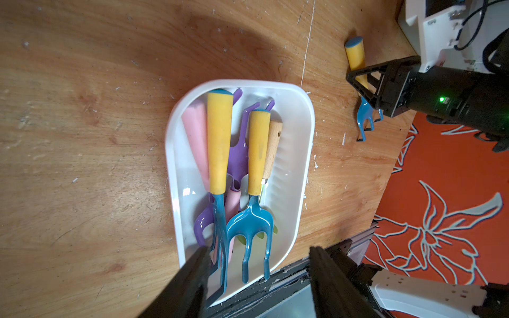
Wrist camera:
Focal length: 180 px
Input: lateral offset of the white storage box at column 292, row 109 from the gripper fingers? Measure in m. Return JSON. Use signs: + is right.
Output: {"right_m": 0.045}
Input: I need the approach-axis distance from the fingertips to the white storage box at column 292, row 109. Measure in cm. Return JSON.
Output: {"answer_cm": 16.2}
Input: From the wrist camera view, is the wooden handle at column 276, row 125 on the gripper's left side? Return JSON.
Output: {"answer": false}
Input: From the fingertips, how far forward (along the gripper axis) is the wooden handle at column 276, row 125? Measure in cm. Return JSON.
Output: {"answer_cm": 16.6}
